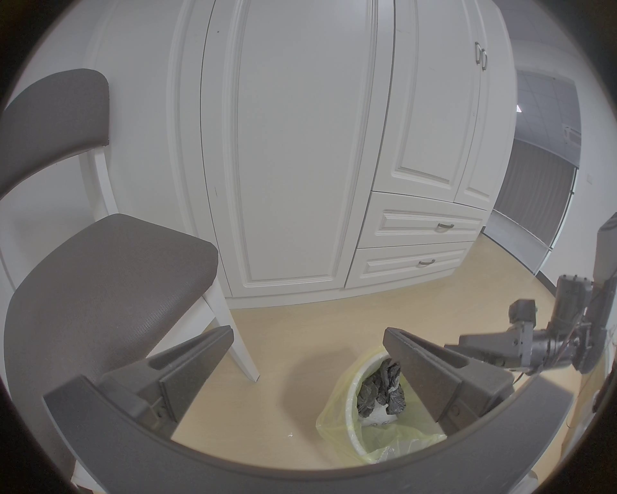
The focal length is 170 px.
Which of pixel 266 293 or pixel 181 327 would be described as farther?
pixel 266 293

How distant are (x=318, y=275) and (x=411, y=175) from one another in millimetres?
420

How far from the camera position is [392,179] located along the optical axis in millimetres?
402

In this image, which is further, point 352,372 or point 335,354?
point 335,354

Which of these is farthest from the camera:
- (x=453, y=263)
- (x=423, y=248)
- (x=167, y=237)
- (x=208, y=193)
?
(x=453, y=263)

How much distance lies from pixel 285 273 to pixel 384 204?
1.170ft

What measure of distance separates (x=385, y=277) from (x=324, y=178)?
1.549ft

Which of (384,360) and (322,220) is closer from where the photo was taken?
(384,360)

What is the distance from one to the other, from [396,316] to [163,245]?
0.747m

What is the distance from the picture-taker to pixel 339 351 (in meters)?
0.483

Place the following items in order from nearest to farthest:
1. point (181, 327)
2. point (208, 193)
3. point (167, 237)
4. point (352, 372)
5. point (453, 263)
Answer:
point (181, 327) → point (167, 237) → point (352, 372) → point (208, 193) → point (453, 263)

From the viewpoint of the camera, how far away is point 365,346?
0.498 metres

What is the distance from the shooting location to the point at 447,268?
0.750 meters

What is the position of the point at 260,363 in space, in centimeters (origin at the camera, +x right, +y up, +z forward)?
(-14.3, -34.7, 42.7)

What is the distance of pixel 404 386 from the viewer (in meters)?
0.275

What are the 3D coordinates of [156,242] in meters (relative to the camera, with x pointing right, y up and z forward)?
(-0.180, 0.006, 0.155)

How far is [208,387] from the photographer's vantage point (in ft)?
1.103

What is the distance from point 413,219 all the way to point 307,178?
0.378m

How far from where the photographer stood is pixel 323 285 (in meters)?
0.580

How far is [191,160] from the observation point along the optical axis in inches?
10.99

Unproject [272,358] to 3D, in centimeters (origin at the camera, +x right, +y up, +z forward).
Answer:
(-11.0, -33.9, 44.4)

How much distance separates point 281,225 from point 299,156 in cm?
17.2

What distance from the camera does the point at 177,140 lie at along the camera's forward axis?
247mm
